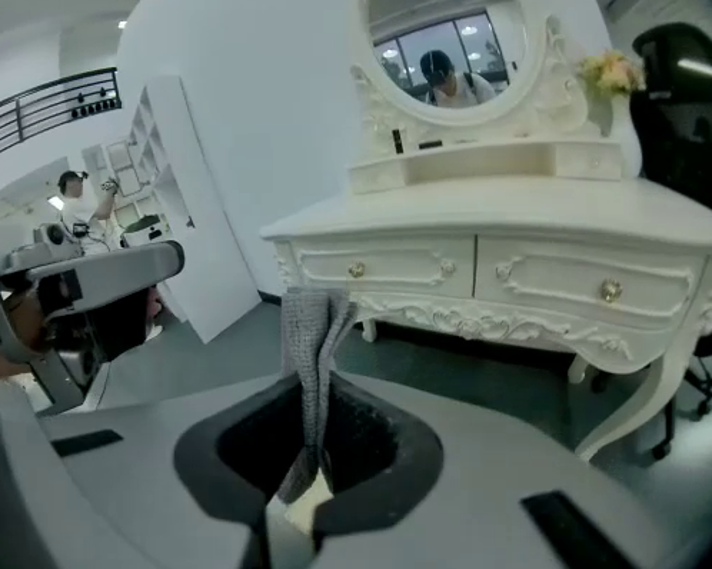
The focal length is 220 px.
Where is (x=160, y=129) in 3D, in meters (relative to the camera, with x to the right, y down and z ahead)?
(-1.167, -0.954, 0.797)

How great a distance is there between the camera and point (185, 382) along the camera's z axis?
1.078 metres

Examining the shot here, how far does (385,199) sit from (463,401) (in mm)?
822

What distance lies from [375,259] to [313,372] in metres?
0.321

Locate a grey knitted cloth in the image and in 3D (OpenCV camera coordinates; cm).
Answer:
(312, 332), at (-2.0, 2.3, 10.0)

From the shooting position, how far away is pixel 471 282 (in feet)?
1.150

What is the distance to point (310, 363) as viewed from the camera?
0.098 metres

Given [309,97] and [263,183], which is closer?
[309,97]

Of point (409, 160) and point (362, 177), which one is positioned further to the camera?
point (362, 177)

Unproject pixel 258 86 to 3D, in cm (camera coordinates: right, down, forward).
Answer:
(-40.2, -88.1, 66.8)

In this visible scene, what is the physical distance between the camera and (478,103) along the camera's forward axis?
17.84 inches

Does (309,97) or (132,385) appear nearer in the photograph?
(309,97)

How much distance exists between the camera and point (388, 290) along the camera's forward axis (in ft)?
1.431

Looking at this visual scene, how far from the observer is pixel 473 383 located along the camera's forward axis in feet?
2.768

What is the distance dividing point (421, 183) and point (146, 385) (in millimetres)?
2012

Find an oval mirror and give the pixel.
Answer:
(445, 17)

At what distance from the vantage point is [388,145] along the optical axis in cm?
61.3

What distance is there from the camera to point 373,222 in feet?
1.140

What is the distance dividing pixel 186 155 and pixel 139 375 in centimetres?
170.6
